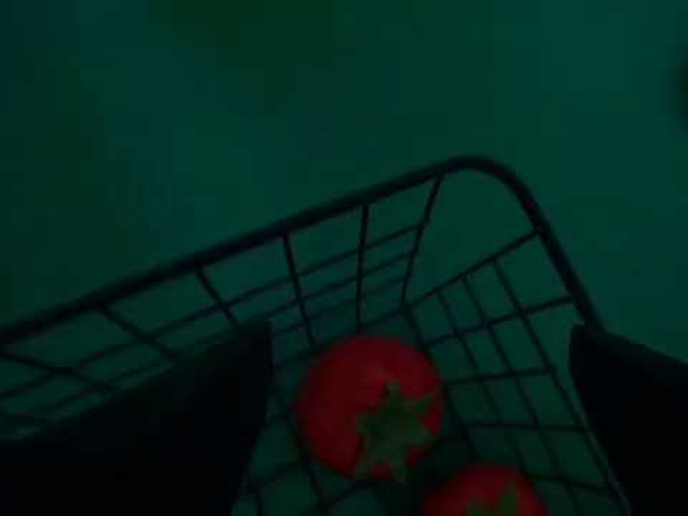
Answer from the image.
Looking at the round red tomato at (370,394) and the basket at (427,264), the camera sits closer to the round red tomato.
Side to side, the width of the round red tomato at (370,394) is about 6 cm.
